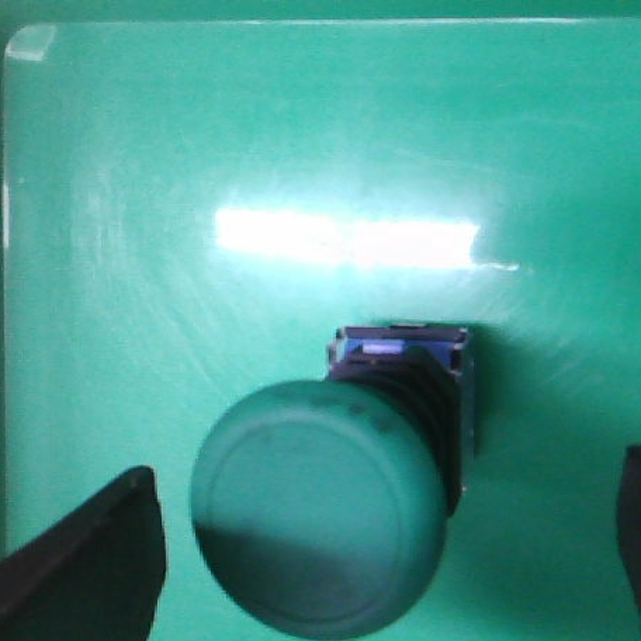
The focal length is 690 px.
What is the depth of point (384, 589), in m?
0.092
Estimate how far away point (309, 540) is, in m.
0.094
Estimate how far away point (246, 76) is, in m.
0.182
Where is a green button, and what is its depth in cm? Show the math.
Position in the image: (319, 495)
Edges: (319, 381), (319, 638)
Span in the image = 638 - 381 = 257 px
Physical span: about 3.5 cm
Depth = focal length * physical span / span in the image = 690 * 3.5 / 257 = 9.4 cm
